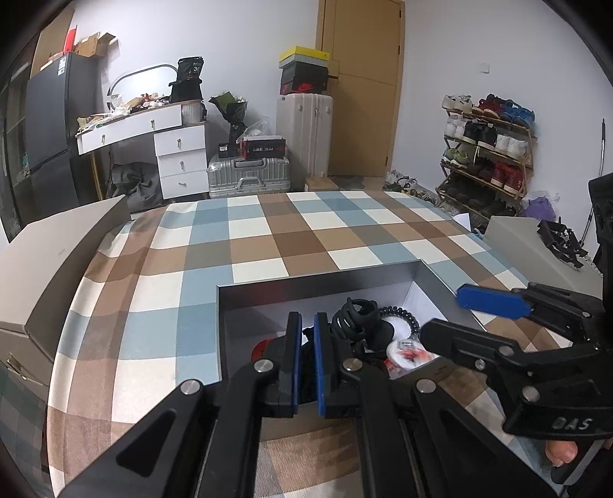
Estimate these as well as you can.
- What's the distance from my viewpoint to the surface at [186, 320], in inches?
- Approx. 8.1 in
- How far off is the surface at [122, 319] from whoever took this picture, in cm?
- Approx. 19.1 cm
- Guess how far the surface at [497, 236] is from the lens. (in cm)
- Approx. 38.5 cm
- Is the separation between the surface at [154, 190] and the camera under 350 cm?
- Yes
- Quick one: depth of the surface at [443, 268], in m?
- Approx. 0.308 m
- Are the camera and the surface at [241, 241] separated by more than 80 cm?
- No
